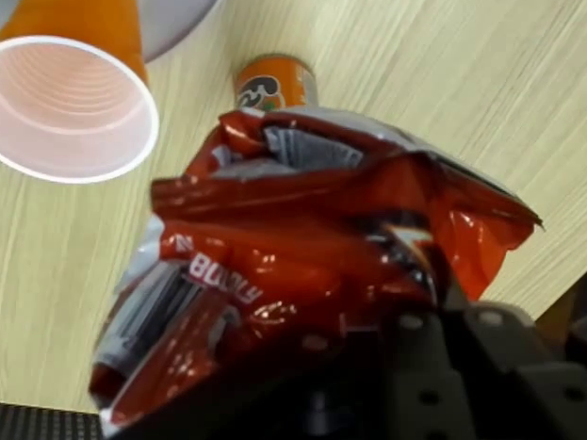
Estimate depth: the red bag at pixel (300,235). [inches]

5.4 inches.

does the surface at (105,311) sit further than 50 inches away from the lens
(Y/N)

N.

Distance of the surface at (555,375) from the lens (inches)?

4.1 inches.

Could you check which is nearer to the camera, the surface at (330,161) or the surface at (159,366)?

The surface at (159,366).

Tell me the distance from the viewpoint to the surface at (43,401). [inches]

31.1 inches.

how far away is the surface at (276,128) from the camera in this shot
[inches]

6.2 inches.

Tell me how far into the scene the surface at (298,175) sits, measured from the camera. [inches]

5.8 inches.

